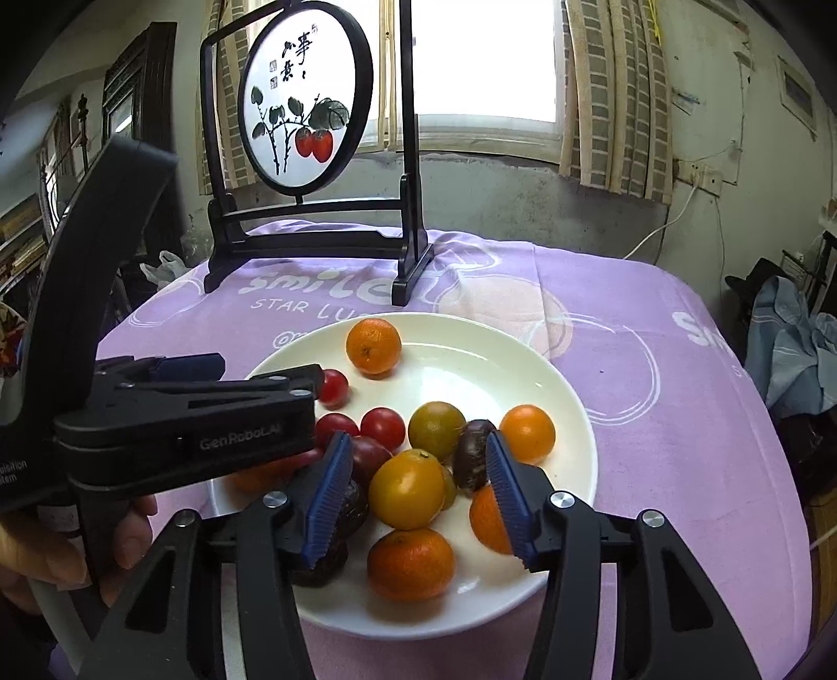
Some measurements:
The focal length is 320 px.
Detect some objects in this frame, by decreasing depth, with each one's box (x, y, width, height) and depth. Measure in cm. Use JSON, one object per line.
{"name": "white plastic bag", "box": [139, 250, 51, 41], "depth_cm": 90.0}
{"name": "white plate", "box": [210, 313, 387, 326], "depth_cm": 26.2}
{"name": "orange fruit", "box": [346, 318, 56, 58], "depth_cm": 24.8}
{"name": "red cherry tomato", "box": [360, 407, 46, 44], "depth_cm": 20.0}
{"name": "orange fruit", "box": [500, 405, 56, 60], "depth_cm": 18.5}
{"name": "orange fruit", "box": [230, 466, 50, 28], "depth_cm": 16.6}
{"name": "orange fruit", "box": [469, 485, 44, 70], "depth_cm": 14.7}
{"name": "orange fruit", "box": [368, 449, 78, 81], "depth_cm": 13.6}
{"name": "orange fruit", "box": [367, 528, 88, 74], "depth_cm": 12.3}

